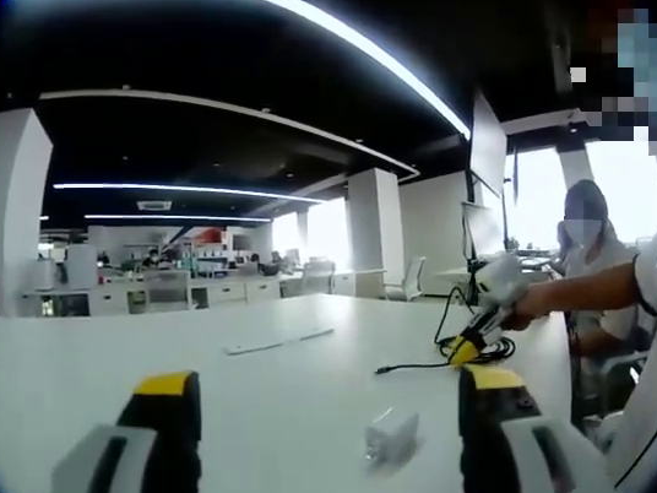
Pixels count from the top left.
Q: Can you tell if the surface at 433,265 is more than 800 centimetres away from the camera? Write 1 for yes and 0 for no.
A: 0
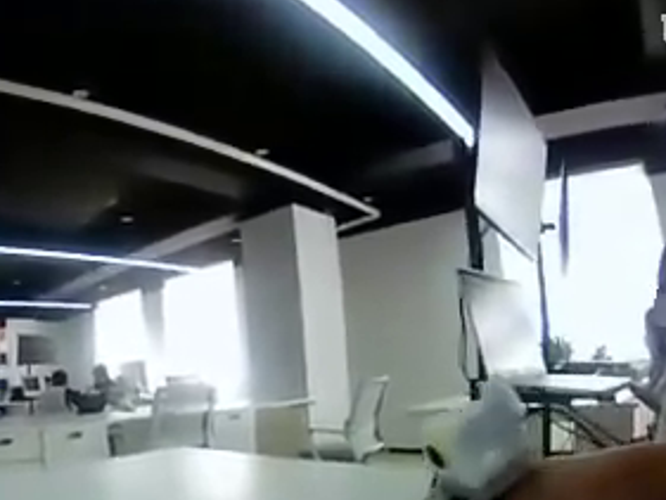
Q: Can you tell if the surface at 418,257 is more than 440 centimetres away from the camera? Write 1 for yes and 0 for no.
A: 1
